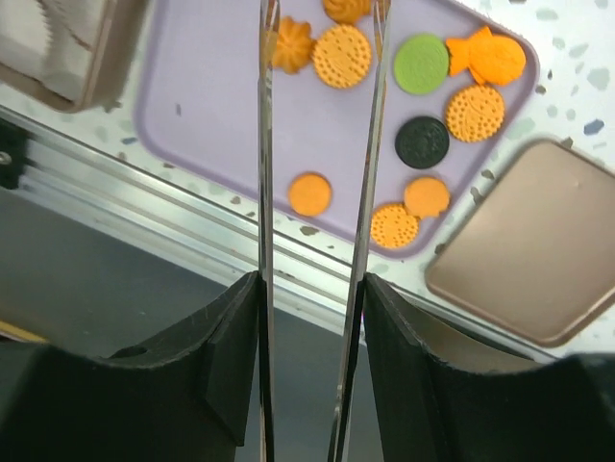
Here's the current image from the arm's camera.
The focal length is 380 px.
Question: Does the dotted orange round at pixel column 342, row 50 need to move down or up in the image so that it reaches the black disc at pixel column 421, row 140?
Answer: Down

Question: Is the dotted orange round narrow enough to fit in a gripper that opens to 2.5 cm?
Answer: Nope

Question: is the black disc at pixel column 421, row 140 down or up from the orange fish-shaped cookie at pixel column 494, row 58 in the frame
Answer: Down

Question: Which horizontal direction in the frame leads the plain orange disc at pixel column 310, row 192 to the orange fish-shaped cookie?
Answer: Right

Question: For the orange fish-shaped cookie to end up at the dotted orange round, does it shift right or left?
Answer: Left

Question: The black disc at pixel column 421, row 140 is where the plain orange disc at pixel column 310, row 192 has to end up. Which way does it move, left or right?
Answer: Right

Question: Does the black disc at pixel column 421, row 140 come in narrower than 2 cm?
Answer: Nope

